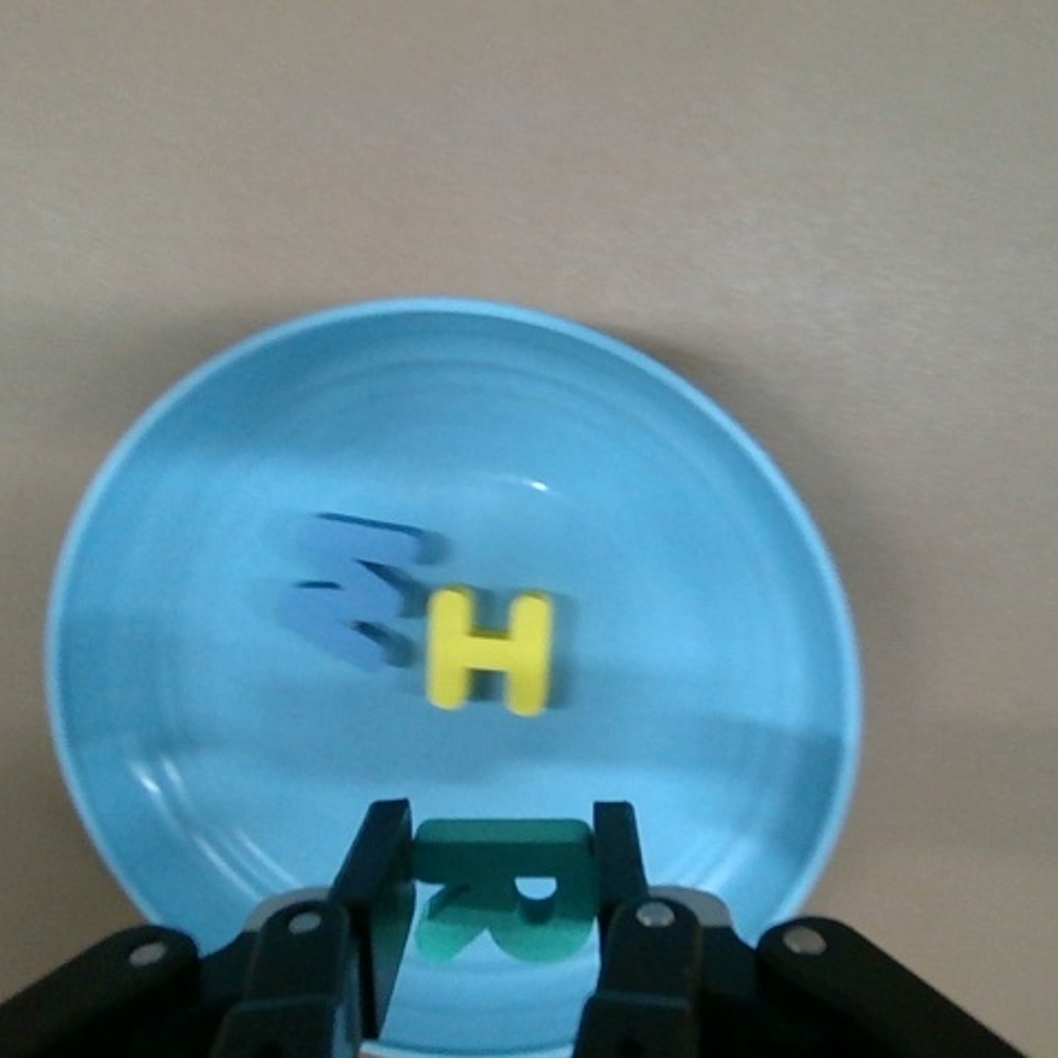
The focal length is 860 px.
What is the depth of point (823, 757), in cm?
20.4
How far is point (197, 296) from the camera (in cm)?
21.4
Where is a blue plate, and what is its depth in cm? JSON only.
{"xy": [560, 468], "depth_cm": 21.0}
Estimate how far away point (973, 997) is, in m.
0.238
